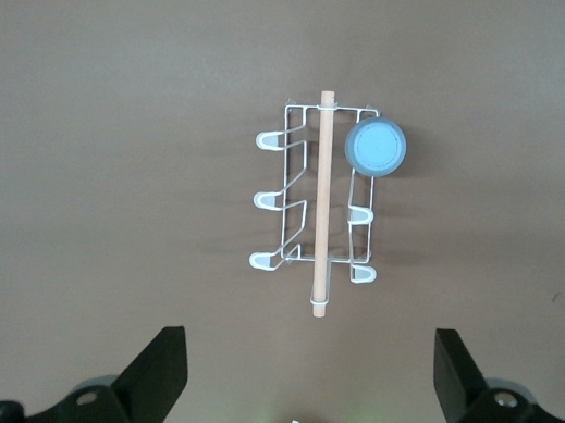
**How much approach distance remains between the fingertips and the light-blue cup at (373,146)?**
Looks like 29.8 centimeters.

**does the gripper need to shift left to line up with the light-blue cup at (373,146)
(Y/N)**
N

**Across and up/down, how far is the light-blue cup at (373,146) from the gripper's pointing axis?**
The gripper should go 5.0 centimeters right and 8.9 centimeters up.

